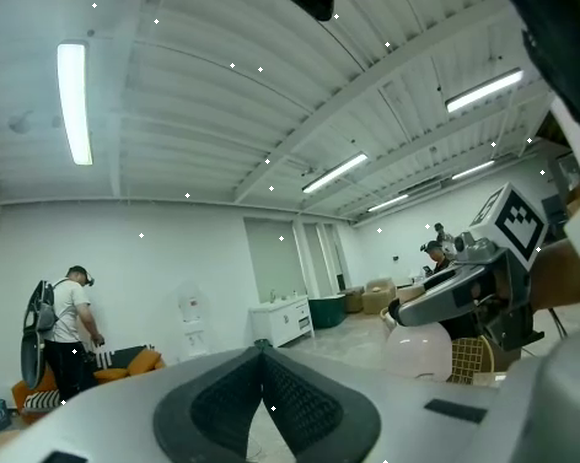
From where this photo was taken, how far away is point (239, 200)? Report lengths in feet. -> 10.6 ft
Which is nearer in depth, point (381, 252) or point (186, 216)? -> point (186, 216)
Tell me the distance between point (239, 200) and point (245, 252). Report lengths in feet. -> 3.1 ft
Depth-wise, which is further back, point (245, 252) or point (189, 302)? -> point (245, 252)
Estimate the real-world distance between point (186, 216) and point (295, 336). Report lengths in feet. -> 9.0 ft
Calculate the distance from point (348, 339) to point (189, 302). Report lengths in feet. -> 8.2 ft
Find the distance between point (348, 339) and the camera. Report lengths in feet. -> 8.9 ft
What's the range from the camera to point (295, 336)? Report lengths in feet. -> 9.5 ft
